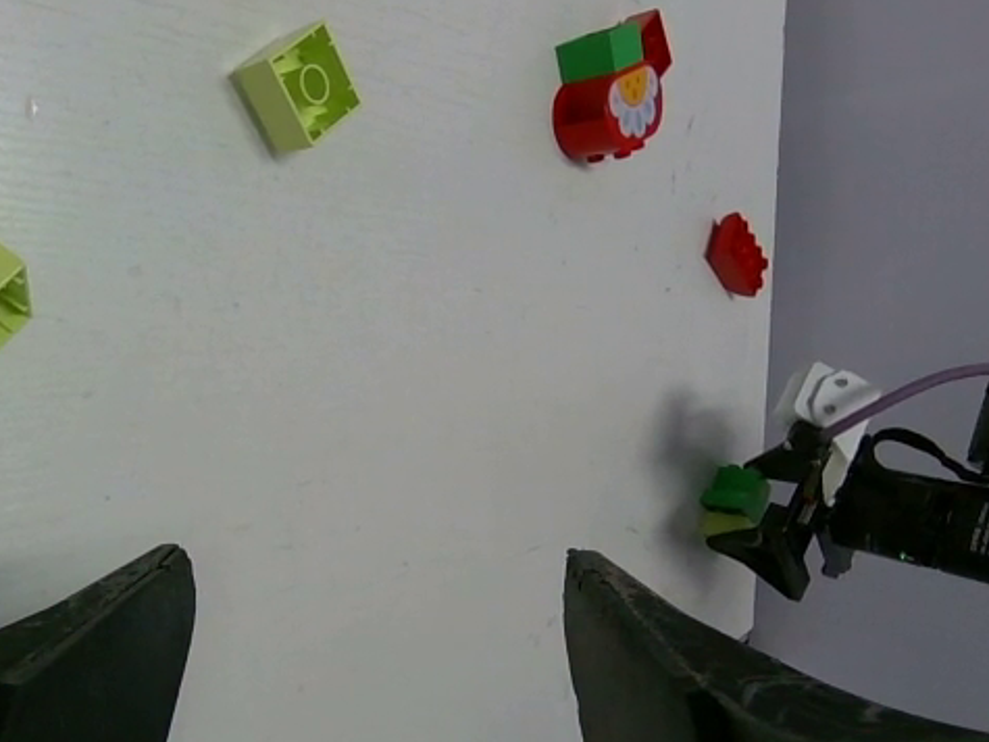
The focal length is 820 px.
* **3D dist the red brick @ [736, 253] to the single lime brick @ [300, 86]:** 401 mm
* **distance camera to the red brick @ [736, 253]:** 577 mm
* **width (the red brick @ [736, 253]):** 43 mm
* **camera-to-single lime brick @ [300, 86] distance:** 282 mm
